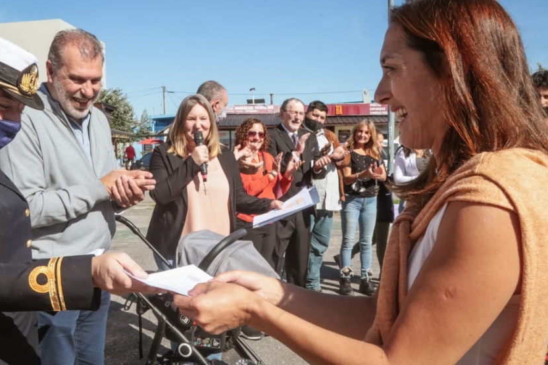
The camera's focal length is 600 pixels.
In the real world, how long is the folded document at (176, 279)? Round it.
0.2 m.
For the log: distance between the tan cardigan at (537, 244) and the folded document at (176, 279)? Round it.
0.8 m.
